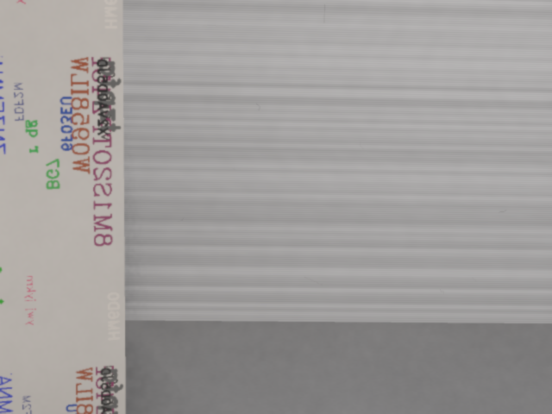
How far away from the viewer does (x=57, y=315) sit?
0.171m

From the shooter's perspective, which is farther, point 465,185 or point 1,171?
point 465,185

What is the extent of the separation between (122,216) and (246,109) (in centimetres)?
9.5

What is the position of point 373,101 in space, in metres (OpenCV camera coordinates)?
(0.025, -0.027, 0.261)

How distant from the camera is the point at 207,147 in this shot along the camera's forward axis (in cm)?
26.1

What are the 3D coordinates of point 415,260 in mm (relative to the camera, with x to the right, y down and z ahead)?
(37, 14, 269)

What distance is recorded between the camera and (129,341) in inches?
9.91

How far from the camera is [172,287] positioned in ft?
0.878

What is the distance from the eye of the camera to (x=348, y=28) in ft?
0.843

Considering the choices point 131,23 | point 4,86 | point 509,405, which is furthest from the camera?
point 131,23

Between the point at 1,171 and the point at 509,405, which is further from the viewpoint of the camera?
the point at 509,405

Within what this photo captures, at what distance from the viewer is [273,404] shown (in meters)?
0.213

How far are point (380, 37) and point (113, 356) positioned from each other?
0.397 feet

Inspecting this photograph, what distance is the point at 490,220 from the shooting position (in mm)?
268

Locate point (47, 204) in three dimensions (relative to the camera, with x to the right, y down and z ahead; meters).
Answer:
(-0.038, 0.000, 0.167)

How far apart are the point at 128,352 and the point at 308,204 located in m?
0.061

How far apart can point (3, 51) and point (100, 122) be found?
0.019m

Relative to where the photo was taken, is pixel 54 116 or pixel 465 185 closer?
pixel 54 116

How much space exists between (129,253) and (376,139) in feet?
0.233

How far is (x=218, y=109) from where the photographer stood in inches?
10.21

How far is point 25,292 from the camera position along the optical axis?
16.8cm

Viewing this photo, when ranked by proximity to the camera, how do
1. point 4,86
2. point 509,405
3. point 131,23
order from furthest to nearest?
point 131,23 > point 509,405 > point 4,86
